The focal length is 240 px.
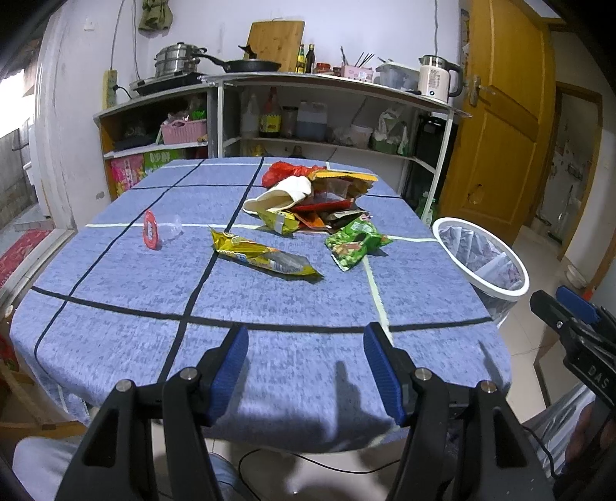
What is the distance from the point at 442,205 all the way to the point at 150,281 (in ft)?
4.319

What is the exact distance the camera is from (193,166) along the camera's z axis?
0.512 m

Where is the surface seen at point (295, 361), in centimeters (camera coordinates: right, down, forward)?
(-0.6, 6.8, 15.6)

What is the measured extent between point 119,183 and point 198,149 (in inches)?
21.24

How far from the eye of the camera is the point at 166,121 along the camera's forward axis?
806mm

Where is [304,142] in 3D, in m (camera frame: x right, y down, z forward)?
(0.000, -0.631, 1.108)

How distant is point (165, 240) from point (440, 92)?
43.40 inches

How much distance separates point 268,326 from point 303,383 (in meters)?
0.054

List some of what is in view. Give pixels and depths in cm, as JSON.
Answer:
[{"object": "blue tablecloth", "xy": [115, 277], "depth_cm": 19.5}, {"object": "green packet", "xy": [355, 244], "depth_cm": 25.1}, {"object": "yellow snack wrapper", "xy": [266, 259], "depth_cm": 22.0}, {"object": "white-rimmed bin", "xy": [479, 262], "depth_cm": 44.8}]

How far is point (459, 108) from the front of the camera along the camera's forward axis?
2.712 ft

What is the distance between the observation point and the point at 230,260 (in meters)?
0.240

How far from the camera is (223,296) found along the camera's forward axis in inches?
7.78

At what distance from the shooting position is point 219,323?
0.175 metres

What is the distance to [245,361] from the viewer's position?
0.496 ft

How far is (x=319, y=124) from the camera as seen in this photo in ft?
3.510

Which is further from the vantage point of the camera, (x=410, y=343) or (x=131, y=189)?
(x=131, y=189)

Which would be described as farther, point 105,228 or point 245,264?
point 105,228

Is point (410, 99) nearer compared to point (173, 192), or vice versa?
point (173, 192)
